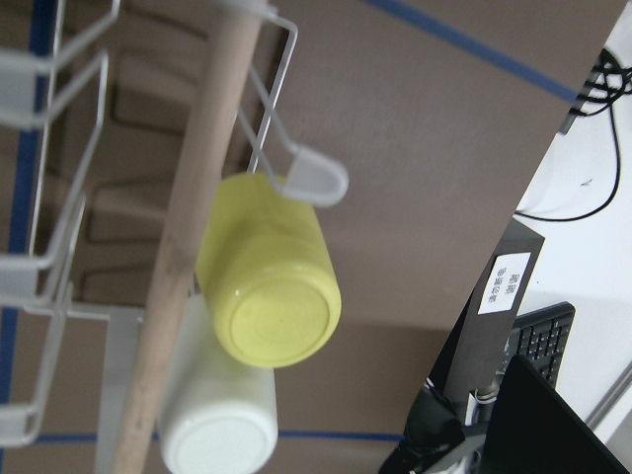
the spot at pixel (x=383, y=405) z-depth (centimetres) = 50.7
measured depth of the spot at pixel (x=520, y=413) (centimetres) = 48.7
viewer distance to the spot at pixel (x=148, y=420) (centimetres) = 18.1
